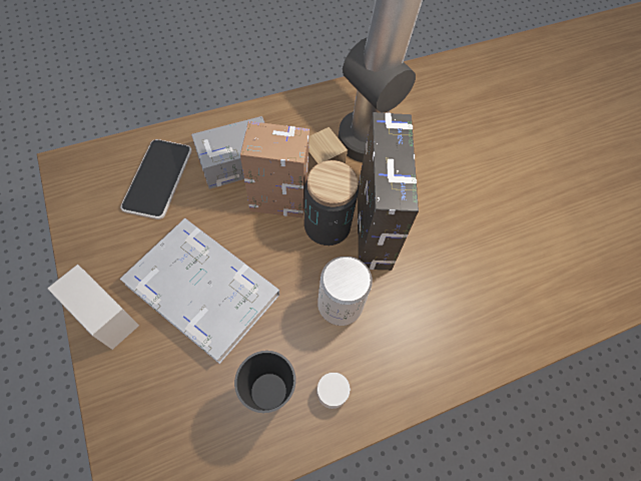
How far off is the phone at 156,179 from whoever took this picture? A rough figure will do. Answer: The phone at 156,179 sits 848 mm from the camera.
Work out how far the cup at 264,381 is from the camera's viewpoint. A rough figure will do. Answer: The camera is separated from the cup at 264,381 by 704 mm.
the depth at point 98,321? A rough figure will do. Answer: Along the camera's viewing axis, point 98,321 is 657 mm out.
Please estimate how far point 165,104 lies from the phone at 156,179. A rough figure will do. Answer: distance from point 165,104 to the phone at 156,179 is roughly 1375 mm
